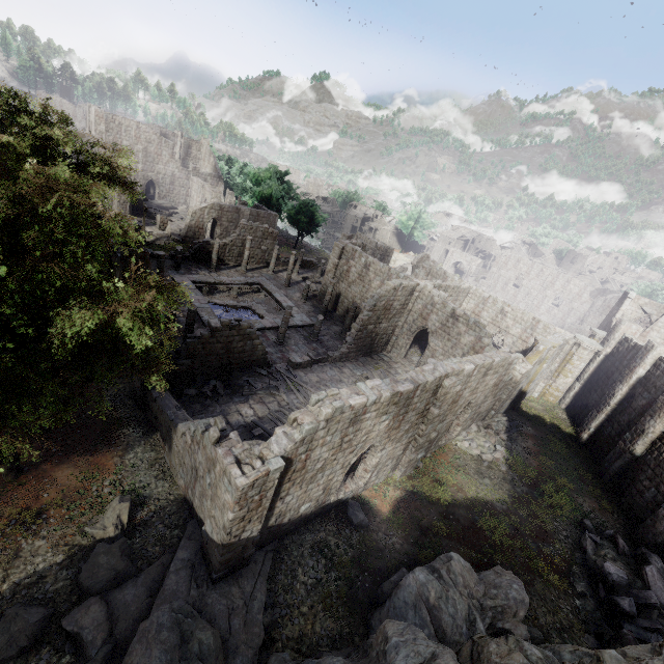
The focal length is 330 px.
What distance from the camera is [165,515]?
41.5 feet

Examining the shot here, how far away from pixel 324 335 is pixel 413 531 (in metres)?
17.5

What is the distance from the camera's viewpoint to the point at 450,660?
7.42m

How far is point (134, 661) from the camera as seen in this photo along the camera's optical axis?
27.9 feet

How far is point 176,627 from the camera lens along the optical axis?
30.7 ft

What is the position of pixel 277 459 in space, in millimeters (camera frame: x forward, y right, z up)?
(9164, -1503, -3508)

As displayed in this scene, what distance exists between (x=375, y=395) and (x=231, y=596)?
7751 mm

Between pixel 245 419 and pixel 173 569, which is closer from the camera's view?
pixel 173 569

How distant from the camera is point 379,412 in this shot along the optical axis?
12.1m

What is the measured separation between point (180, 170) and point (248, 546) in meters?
63.9

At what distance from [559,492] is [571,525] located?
1.95 metres

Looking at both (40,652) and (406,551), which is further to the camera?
(406,551)

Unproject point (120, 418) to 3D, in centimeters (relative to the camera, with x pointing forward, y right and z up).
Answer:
(1592, -1013, -415)

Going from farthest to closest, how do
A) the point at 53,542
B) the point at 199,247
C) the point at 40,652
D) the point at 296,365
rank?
the point at 199,247 > the point at 296,365 > the point at 53,542 > the point at 40,652

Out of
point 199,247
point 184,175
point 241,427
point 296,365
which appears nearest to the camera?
point 241,427

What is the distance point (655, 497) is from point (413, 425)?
14.6m

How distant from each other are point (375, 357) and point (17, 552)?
23129 mm

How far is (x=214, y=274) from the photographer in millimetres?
33938

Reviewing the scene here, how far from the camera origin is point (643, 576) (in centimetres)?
1420

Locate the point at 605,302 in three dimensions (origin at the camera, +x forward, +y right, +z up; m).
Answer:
(56.66, 46.65, 5.05)

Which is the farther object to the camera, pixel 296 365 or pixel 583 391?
pixel 583 391

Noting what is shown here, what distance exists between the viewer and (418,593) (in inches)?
433

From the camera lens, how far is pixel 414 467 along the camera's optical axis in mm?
17656
